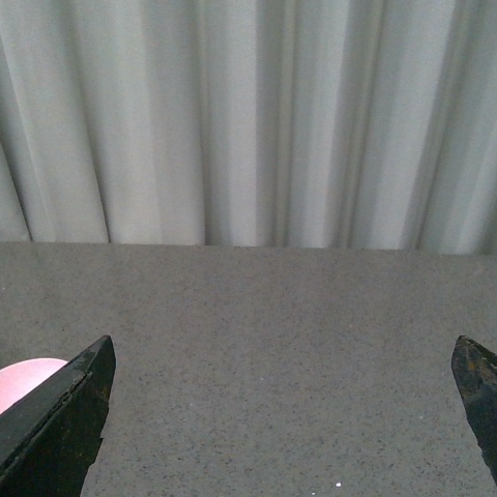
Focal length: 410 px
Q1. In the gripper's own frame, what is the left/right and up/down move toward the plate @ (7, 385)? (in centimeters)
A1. Aligning the claw with the plate @ (7, 385) in the end effector's frame takes 24.8 cm to the left and 25.7 cm down.

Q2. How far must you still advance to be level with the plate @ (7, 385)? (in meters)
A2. 0.218 m more.

